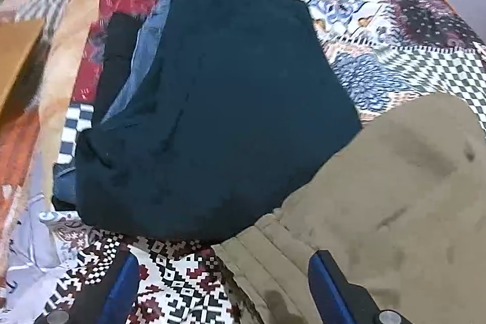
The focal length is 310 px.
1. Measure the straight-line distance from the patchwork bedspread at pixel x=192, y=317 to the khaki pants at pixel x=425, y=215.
0.172 m.
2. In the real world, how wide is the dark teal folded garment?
0.166 m.
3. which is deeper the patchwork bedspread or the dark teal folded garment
The dark teal folded garment.
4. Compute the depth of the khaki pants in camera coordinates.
0.172 m.
